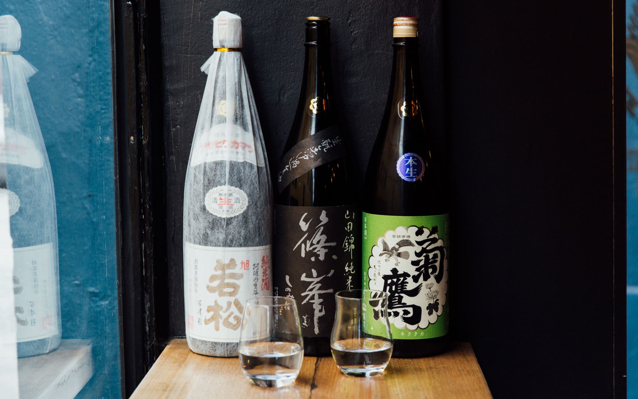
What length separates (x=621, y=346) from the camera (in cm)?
88

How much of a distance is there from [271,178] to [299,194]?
55mm

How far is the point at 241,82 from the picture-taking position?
2.53 ft

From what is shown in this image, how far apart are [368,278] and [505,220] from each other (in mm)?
278

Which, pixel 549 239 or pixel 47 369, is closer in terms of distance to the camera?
pixel 47 369

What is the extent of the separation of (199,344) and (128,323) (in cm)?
15

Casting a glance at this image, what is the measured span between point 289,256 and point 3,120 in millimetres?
393

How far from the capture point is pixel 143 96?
81cm

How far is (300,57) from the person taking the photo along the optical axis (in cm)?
84

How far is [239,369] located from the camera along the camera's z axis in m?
0.71

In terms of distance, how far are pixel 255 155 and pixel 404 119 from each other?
223 millimetres

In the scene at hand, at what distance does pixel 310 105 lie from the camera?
0.78 m

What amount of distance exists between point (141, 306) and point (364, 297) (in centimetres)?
37

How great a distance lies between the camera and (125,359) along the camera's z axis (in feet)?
2.72

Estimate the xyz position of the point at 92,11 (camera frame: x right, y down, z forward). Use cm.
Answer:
(-34, -28, 78)

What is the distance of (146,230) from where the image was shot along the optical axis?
2.70ft

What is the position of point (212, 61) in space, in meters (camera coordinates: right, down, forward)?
(-0.16, -0.20, 0.78)

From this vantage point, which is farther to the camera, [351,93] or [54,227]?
[351,93]

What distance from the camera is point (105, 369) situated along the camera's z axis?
829 millimetres

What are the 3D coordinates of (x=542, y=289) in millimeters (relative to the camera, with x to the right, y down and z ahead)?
(376, 151, 883)
